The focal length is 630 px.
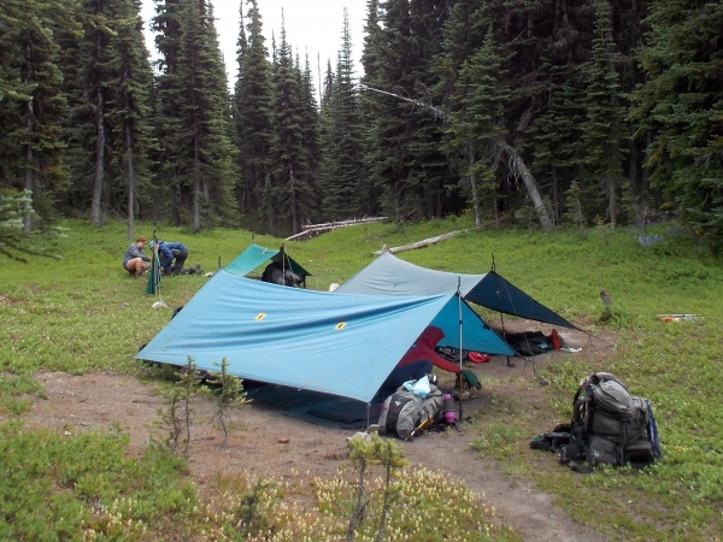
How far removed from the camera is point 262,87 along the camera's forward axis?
137ft

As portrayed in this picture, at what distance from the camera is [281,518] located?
14.8ft

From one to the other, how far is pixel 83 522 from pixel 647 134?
2005cm

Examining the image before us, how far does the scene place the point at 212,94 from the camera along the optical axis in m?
31.6

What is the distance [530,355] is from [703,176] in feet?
22.5

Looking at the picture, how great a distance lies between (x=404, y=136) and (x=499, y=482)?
81.3ft

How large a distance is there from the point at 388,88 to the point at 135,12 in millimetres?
12605

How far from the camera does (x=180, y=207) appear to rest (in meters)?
35.7

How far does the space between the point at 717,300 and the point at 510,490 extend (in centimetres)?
844

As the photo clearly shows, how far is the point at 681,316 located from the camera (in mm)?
11002

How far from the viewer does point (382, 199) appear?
34.5 m

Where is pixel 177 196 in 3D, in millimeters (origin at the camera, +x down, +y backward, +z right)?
(-4228, -35650, -10487)

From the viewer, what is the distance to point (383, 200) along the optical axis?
34.1 m

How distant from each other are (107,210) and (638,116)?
79.0ft

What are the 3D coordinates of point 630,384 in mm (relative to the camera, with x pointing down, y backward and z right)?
(1440, -7986, 3405)

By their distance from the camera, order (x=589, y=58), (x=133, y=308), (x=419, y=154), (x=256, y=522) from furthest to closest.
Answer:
(x=419, y=154) → (x=589, y=58) → (x=133, y=308) → (x=256, y=522)

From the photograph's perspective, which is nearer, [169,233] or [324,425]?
[324,425]

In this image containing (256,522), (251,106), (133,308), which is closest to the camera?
(256,522)

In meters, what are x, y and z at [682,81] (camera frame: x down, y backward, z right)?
(-4.48, -14.89, 7.57)

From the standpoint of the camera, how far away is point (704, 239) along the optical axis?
49.7 feet

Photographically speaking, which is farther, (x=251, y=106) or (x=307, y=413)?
(x=251, y=106)

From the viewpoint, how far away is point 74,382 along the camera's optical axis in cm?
793

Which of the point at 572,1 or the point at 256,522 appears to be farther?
the point at 572,1
